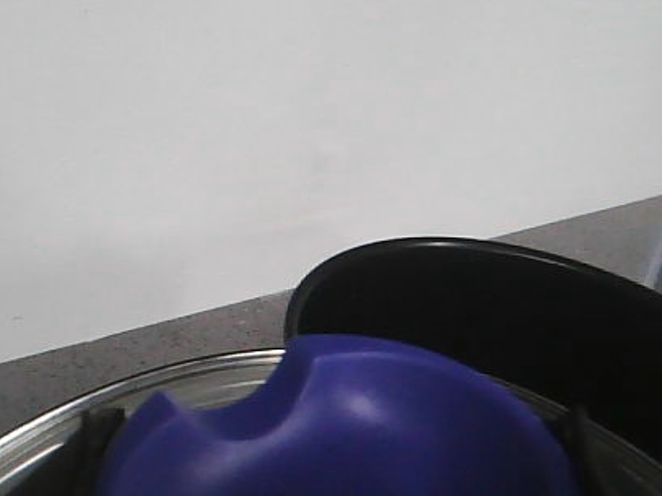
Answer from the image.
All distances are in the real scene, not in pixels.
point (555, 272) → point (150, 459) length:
0.284m
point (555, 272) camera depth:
0.345m
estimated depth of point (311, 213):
0.526m
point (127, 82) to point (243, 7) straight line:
0.073m
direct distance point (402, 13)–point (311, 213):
0.138m
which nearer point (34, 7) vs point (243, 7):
point (34, 7)
